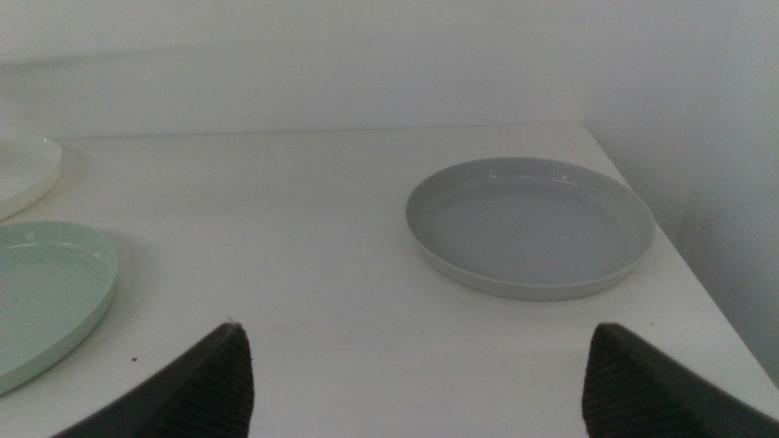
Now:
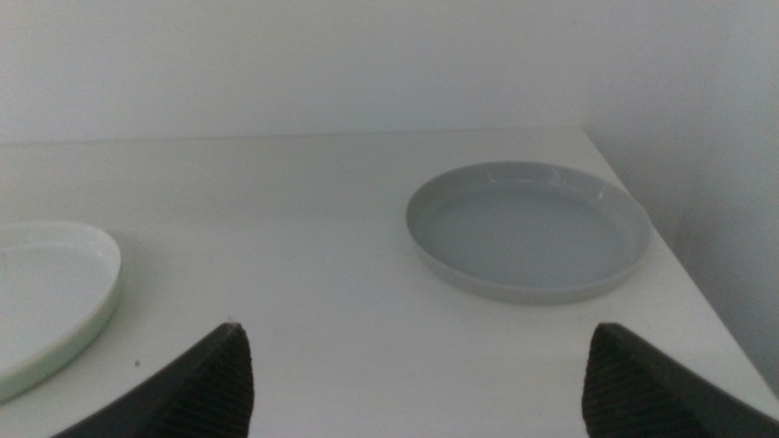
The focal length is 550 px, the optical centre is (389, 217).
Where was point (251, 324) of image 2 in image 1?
[249, 321]
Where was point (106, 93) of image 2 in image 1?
[103, 90]
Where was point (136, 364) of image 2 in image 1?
[133, 360]
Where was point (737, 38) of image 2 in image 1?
[739, 32]
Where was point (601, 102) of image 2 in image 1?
[602, 97]
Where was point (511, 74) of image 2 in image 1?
[512, 69]
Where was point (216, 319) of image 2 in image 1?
[213, 316]
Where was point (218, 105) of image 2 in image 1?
[216, 101]
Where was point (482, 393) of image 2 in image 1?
[483, 390]
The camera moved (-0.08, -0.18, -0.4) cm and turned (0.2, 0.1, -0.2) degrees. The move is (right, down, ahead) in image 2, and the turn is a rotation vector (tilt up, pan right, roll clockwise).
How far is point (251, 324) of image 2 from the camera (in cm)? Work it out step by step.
Same point in image 1: (249, 321)
Lens distortion: small
Corrected for the turn = (249, 321) rotated by (-0.2, -0.1, 0.2) degrees = (248, 323)
Shift in x = 248 - 251 = -3 px, too small to triangulate
Depth ≈ 36.3 cm
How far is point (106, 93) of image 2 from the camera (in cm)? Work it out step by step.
Same point in image 1: (103, 90)
Lens distortion: small
Corrected for the turn = (103, 90) rotated by (-0.2, -0.1, 0.2) degrees = (102, 91)
Shift in x = 102 - 106 = -4 px, too small to triangulate
Depth ≈ 60.8 cm
